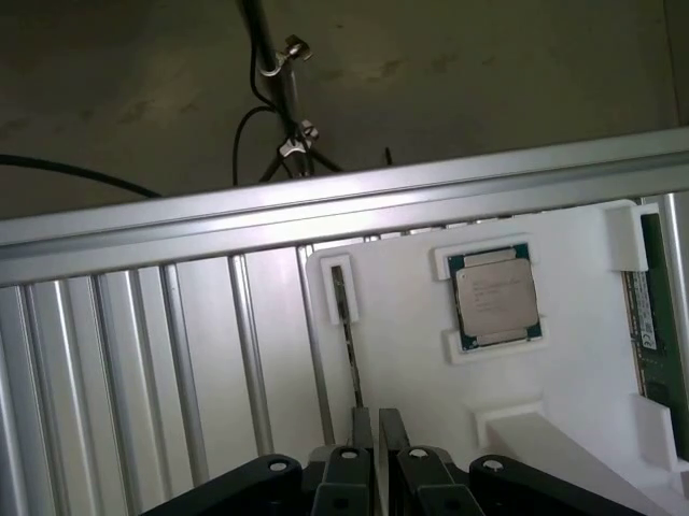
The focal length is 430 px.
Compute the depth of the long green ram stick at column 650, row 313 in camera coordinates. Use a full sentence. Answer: The picture puts the long green ram stick at column 650, row 313 at a depth of 22.6 cm.
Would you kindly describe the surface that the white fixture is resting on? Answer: It rests on a silver, ribbed metal surface with a metal rail along its far edge.
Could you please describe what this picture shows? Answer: A black gripper reaches over a white fixture holding a square processor and a green memory module, on a ribbed metal surface with a stand and cables beyond the rail.
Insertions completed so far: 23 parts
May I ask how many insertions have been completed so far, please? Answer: 23 parts
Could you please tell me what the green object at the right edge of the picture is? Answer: A RAM stick
